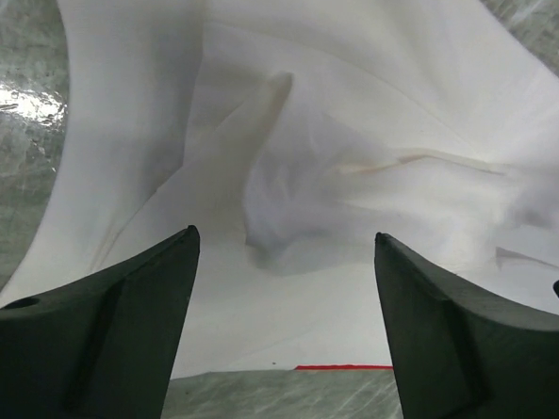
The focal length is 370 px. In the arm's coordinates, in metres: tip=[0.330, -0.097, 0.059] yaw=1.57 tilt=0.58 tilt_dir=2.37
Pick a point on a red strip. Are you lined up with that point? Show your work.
Red strip: at (349, 366)
Spot straight below the gripper: (249, 188)
Offset right in the image ~ 0.076 m
Offset up in the image ~ -0.182 m
Image right, in the arm's axes = (cos(yaw), sin(yaw)) = (cos(1.57), sin(1.57)) = (0.001, 1.000)
Image up, in the arm's axes = (-sin(yaw), cos(yaw)) = (-1.000, 0.001)
Move = offset right * image right + offset up * image up = 0.076 * (0.001, 1.000) + (-0.182) * (-1.000, 0.001) = (0.182, 0.076) m
Goal = tip + move = (0.330, -0.097) + (0.182, 0.076) = (0.512, -0.021) m
Length of the move = sqrt(0.182**2 + 0.076**2) = 0.197 m
Lined up (within 0.02 m)? 0.197 >= 0.02, so no
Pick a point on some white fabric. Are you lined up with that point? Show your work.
White fabric: at (363, 103)
Spot straight below the gripper: (249, 188)
Offset right in the image ~ 0.062 m
Offset up in the image ~ 0.039 m
Image right, in the arm's axes = (cos(yaw), sin(yaw)) = (cos(1.57), sin(1.57)) = (0.001, 1.000)
Image up, in the arm's axes = (-sin(yaw), cos(yaw)) = (-1.000, 0.001)
Move = offset right * image right + offset up * image up = 0.062 * (0.001, 1.000) + 0.039 * (-1.000, 0.001) = (-0.039, 0.062) m
Goal = tip + move = (0.330, -0.097) + (-0.039, 0.062) = (0.291, -0.035) m
Length of the move = sqrt((-0.039)**2 + 0.062**2) = 0.073 m
Lined up (within 0.02 m)? 0.073 >= 0.02, so no
